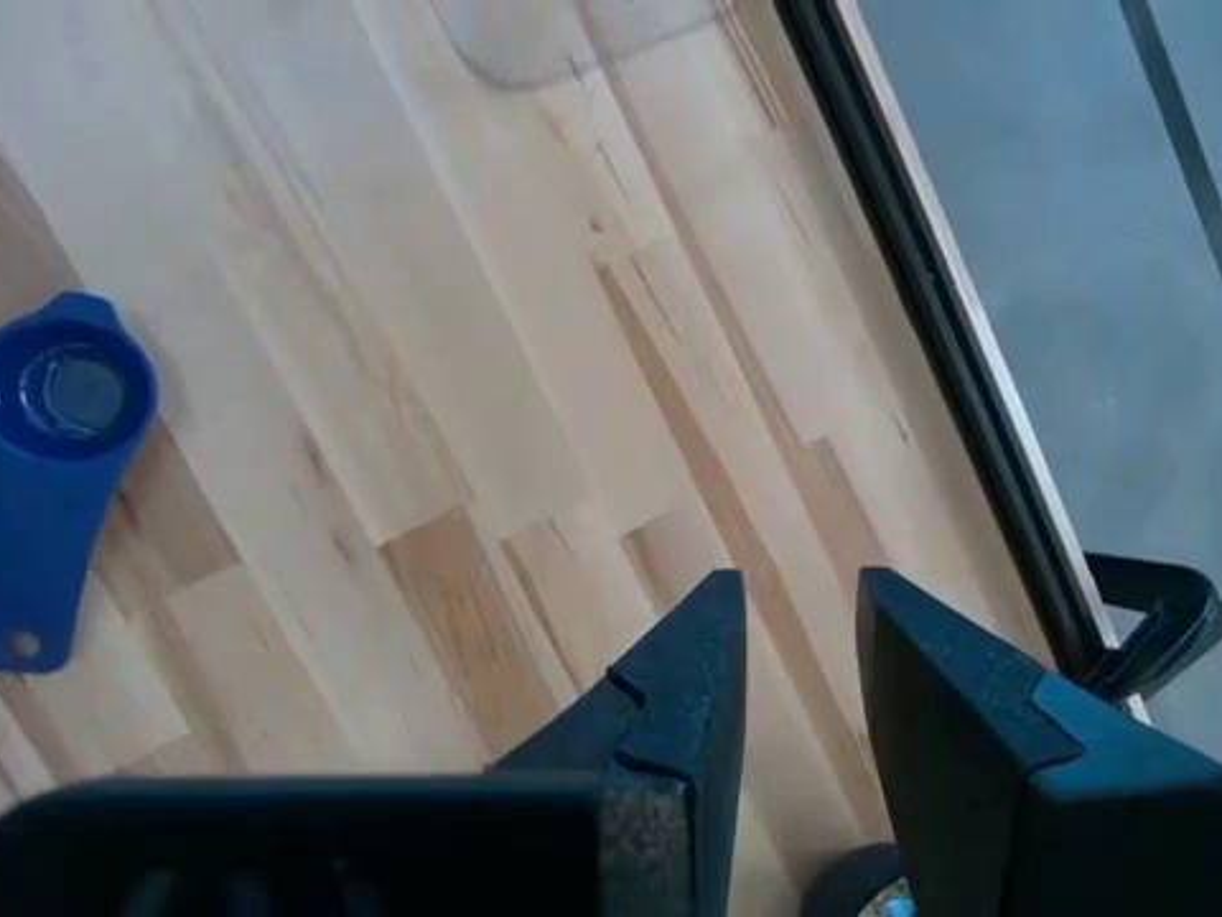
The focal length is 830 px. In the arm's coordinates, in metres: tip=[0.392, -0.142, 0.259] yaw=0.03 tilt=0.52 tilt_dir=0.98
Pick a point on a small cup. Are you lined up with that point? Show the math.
Small cup: at (42, 472)
Going straight down, the gripper lands at: (559, 534)
Gap right in the picture ≈ -0.180 m
Gap up in the picture ≈ 0.022 m
Picture right, in the arm's axes = (cos(yaw), sin(yaw)) = (cos(0.03), sin(0.03)) = (1.000, 0.030)
Picture up, in the arm's axes = (-sin(yaw), cos(yaw)) = (-0.030, 1.000)
Move = gap right × picture right + gap up × picture up = -0.180 × (1.000, 0.030) + 0.022 × (-0.030, 1.000) = (-0.181, 0.017) m
Target = tip + move = (0.392, -0.142) + (-0.181, 0.017) = (0.211, -0.125) m
Length of the move = √((-0.181)² + 0.017²) = 0.182 m
Lined up (within 0.02 m)? 0.182 ≥ 0.02, so no
